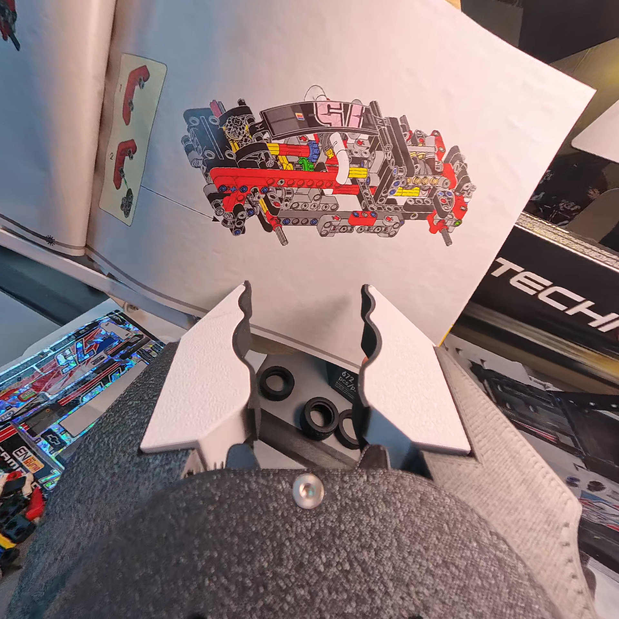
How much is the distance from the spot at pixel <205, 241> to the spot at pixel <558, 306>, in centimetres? Just about 23.0 centimetres.
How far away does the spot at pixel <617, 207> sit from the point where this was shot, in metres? Approximately 1.171 metres.
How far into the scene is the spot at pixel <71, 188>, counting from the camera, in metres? Looks like 0.152 metres.
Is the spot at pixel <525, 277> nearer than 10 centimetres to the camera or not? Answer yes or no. no
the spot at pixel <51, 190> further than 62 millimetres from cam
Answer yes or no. yes
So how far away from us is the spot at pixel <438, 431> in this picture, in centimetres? About 6.4 centimetres from the camera.
